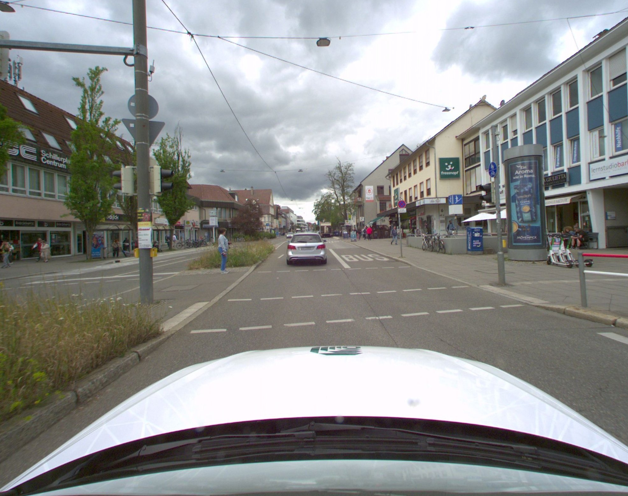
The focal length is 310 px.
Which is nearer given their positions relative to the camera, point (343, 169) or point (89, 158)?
point (89, 158)

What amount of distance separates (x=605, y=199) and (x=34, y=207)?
37307 millimetres

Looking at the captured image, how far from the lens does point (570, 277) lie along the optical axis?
8531 mm

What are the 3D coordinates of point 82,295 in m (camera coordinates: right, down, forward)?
(-2.35, 0.47, 3.33)

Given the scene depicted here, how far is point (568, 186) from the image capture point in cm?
1630

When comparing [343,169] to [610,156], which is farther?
[343,169]

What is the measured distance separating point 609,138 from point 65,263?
108 ft

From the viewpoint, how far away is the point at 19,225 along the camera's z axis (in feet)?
79.7

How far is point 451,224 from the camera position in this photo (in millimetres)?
24834

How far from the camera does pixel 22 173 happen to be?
2376 centimetres

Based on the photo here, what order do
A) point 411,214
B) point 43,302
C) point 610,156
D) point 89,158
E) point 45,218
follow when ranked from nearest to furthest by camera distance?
point 43,302 < point 610,156 < point 89,158 < point 45,218 < point 411,214

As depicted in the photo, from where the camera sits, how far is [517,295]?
6573 millimetres

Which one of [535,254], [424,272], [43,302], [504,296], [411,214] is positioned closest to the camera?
[43,302]

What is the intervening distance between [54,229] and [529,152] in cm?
3445

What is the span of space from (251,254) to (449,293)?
29.0 feet

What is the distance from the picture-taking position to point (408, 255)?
16.3m

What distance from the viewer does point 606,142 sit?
13880 millimetres

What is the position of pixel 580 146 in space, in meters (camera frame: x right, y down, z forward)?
(14.46, -5.41, 15.47)

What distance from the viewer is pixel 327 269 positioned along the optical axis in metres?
11.9

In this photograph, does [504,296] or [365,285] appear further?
[365,285]

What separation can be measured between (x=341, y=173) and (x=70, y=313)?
56171 mm

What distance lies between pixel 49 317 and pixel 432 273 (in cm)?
962

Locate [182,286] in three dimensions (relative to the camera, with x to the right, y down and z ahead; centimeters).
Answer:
(-366, 105, 896)
